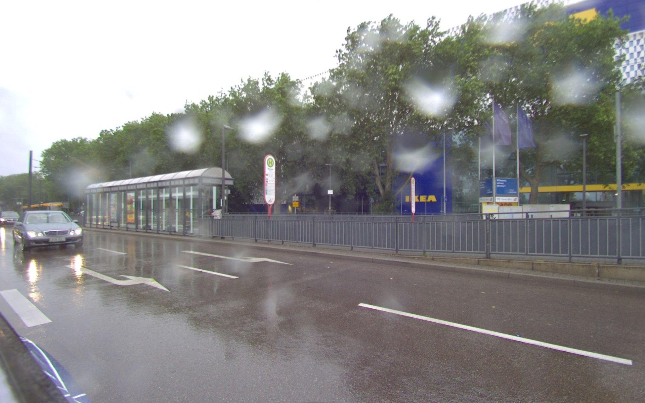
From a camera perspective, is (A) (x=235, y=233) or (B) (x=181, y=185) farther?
(B) (x=181, y=185)

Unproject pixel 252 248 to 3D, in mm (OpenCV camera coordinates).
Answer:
(-2218, 1585, 11366)

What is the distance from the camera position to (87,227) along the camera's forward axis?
25.1 m

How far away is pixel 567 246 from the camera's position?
248 inches

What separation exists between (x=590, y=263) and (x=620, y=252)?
0.48 metres

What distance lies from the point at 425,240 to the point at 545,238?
238cm

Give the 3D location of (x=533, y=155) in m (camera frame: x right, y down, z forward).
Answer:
(23.36, -4.75, 36.24)

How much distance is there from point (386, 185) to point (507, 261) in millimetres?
29633

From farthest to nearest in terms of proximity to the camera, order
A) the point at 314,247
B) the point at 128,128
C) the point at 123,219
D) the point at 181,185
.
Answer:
1. the point at 128,128
2. the point at 123,219
3. the point at 181,185
4. the point at 314,247

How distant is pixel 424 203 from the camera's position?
5919cm

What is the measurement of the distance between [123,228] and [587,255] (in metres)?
22.2

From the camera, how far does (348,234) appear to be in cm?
962

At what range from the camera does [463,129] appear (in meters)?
27.4

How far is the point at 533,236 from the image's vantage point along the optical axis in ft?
21.8

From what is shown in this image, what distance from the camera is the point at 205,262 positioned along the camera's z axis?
14.3m

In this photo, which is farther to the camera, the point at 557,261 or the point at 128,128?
the point at 128,128

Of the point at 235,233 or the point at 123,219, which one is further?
the point at 123,219

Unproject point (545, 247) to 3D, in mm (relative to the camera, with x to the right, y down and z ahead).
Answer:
(4407, 889, 6477)

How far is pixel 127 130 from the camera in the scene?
5856cm

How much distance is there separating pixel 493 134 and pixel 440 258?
28865 millimetres

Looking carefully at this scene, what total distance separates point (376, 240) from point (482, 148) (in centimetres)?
2819

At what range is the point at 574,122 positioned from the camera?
2731 centimetres

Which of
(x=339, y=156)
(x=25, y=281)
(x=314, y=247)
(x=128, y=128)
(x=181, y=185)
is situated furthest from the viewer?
(x=128, y=128)
